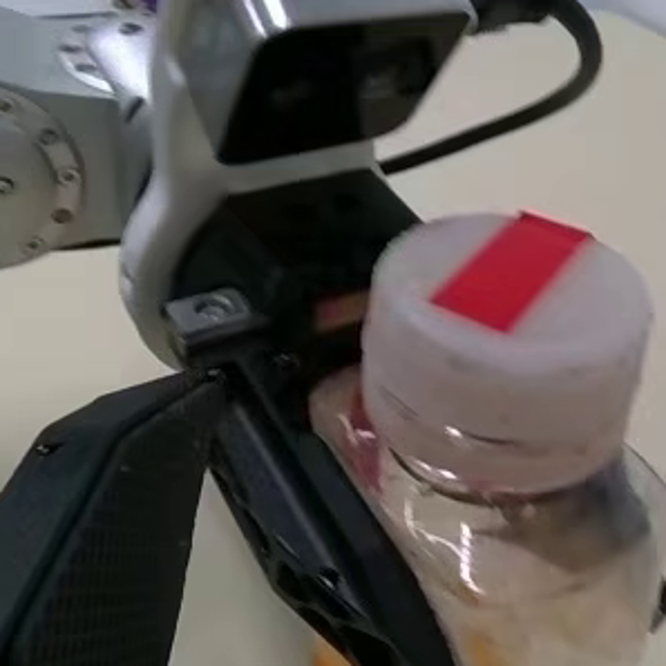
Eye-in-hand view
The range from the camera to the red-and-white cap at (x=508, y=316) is 5 in.
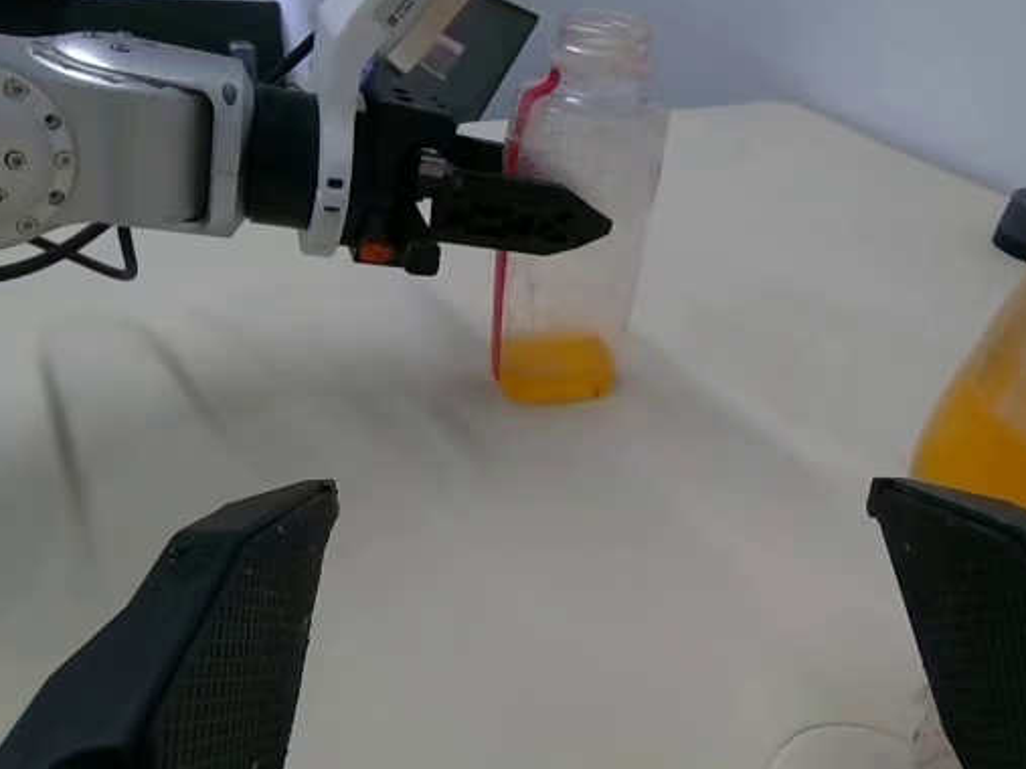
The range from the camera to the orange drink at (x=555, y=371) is 14 in.
